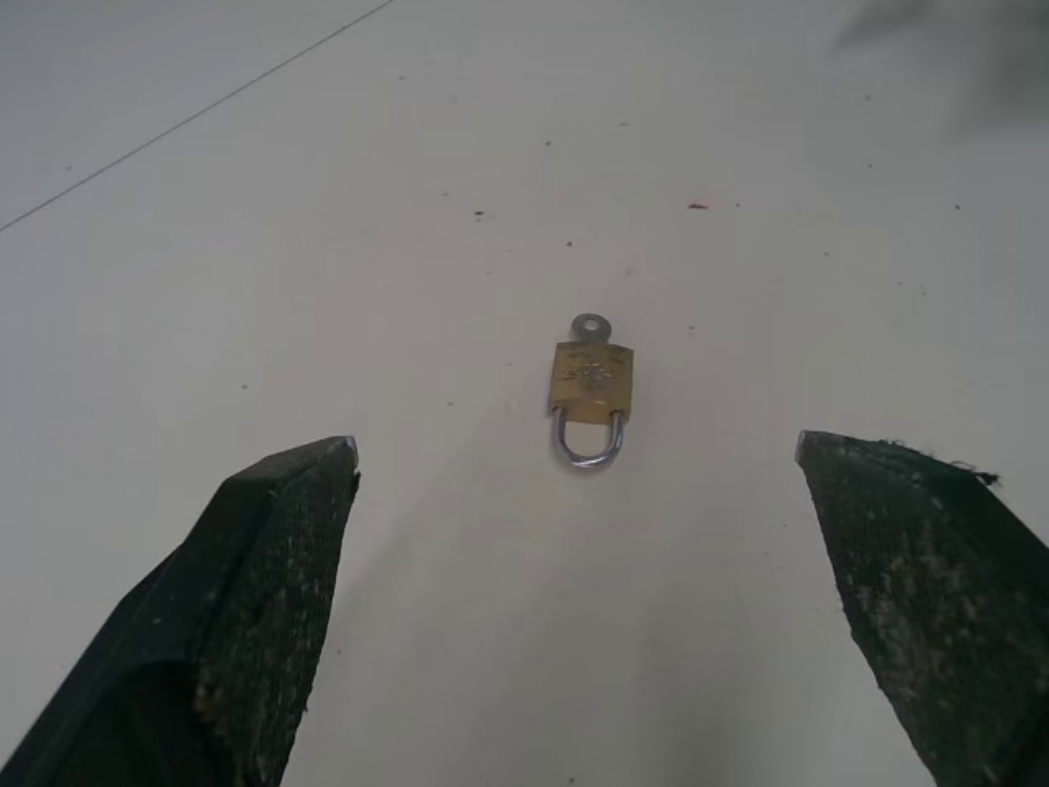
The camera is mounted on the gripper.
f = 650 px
- the brass padlock aperture needed: 22 millimeters
